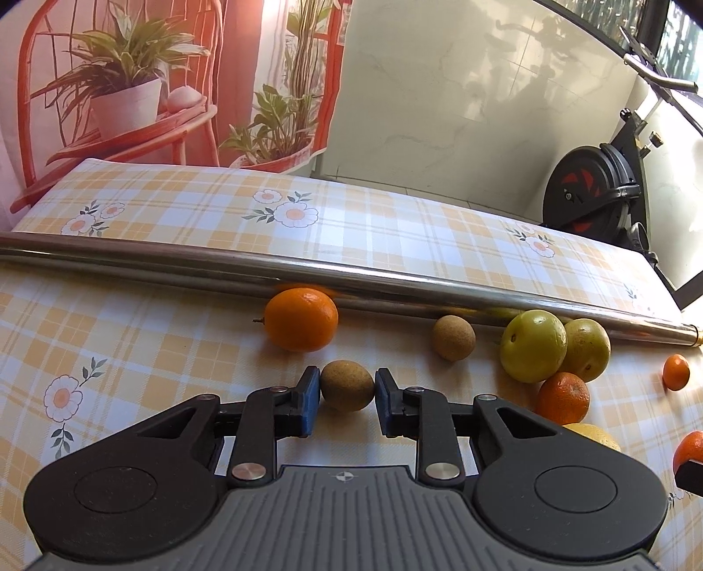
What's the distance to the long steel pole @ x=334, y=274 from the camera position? 0.196 m.
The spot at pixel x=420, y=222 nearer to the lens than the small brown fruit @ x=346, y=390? No.
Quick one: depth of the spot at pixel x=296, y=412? 0.100 m.
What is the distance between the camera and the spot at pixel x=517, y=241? 0.319 m.
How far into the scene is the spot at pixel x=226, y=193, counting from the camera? 0.288 m.
